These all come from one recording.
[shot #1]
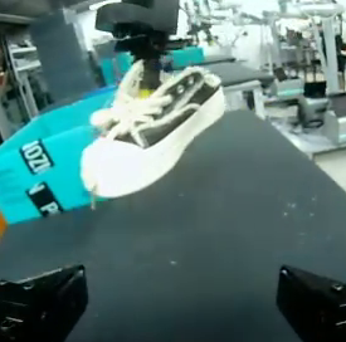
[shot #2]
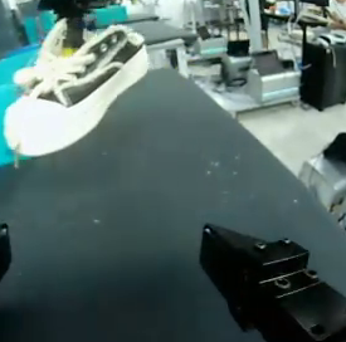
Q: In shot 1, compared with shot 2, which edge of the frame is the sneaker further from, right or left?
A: left
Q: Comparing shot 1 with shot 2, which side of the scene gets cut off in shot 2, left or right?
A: left
